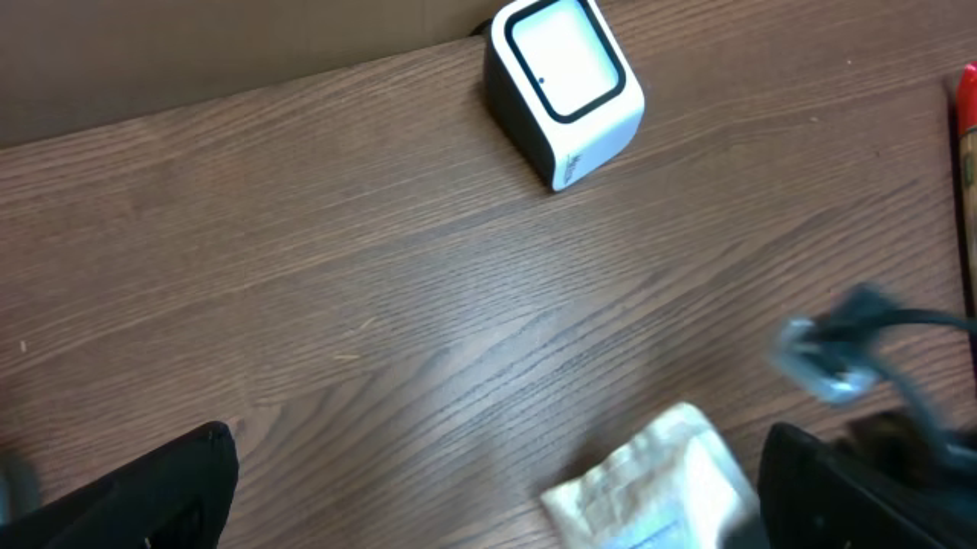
Q1. From the jaws, how far left or right is the white barcode scanner at pixel (565, 93) in mm?
A1. right: 53mm

Q2. Need depth of the white barcode scanner at pixel (565, 93) from the camera. Measure in mm.
A2. about 352mm

Q3. How big a vertical shift, in the gripper's own frame, aims the gripper at the white barcode scanner at pixel (565, 93) in mm?
A3. up: 34mm

